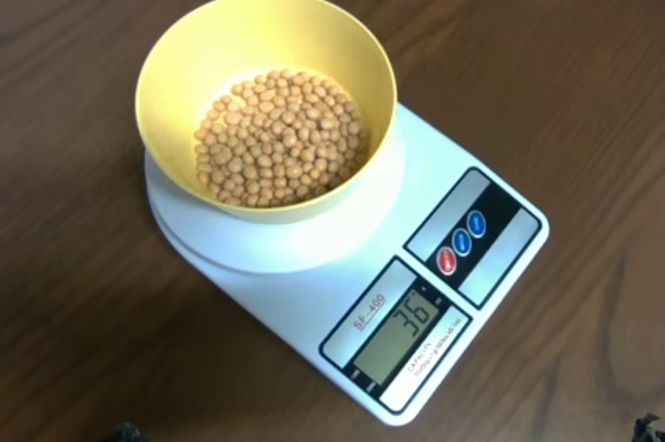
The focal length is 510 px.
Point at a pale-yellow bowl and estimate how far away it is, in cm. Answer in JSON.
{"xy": [239, 38], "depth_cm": 26.3}
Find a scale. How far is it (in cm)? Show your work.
Pixel: (377, 280)
Opposite edges: (256, 316), (418, 117)
Apparent size = √((418 - 256)² + (316 - 117)²) = 257 px
Real size ≈ 15.0 cm
Distance from the camera = focal length × real size / apparent size = 510 × 15.0 / 257 = 29.8 cm
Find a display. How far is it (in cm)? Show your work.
Pixel: (411, 318)
Opposite edges: (366, 373), (426, 299)
Apparent size = √((426 - 366)² + (373 - 299)²) = 95 px
Real size ≈ 5.1 cm
Distance from the camera = focal length × real size / apparent size = 510 × 5.1 / 95 = 27.4 cm
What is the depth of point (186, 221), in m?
0.26
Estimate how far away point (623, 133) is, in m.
0.34
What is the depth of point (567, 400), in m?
0.28
